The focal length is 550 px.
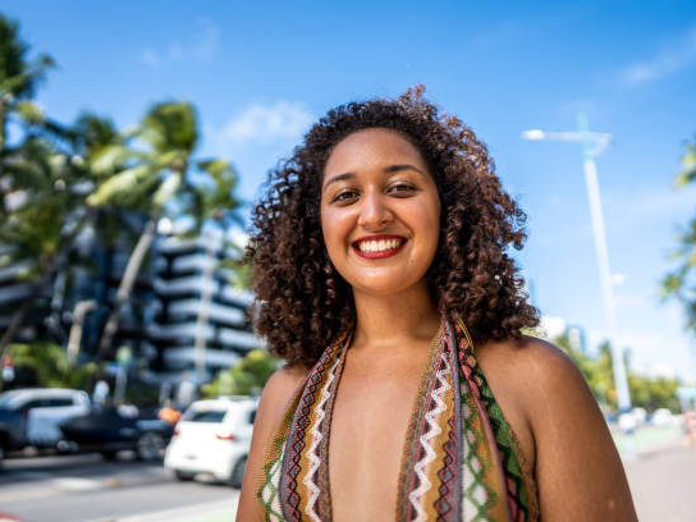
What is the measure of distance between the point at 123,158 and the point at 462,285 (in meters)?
24.7

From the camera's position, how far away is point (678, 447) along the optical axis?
825 inches

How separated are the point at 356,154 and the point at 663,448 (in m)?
23.4

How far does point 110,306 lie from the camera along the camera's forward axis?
45754 mm

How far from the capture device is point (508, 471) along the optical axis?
1146 millimetres

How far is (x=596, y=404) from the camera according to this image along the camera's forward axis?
1203 mm

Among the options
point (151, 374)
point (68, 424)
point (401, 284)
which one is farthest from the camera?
point (151, 374)

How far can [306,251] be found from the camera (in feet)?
6.12

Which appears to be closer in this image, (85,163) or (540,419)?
(540,419)

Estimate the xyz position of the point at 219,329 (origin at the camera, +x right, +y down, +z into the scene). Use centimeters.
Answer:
(-1388, 739, 5897)

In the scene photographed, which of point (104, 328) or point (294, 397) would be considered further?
point (104, 328)

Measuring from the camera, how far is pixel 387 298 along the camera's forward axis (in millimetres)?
1532

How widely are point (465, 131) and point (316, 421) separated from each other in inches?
40.4

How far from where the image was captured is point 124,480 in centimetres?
1049

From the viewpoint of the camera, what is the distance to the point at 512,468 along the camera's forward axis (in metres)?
1.15

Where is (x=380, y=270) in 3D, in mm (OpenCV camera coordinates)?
(86, 25, 1431)

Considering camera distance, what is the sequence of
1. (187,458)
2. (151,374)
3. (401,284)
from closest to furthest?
(401,284), (187,458), (151,374)

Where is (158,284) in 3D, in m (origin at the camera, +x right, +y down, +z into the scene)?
(-19.05, 2.37, 54.75)

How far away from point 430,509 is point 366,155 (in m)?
0.90

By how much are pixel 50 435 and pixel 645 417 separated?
84.9m

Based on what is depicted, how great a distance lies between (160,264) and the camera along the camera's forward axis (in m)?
57.9

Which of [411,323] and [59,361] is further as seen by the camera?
[59,361]

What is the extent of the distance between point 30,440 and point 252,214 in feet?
44.4
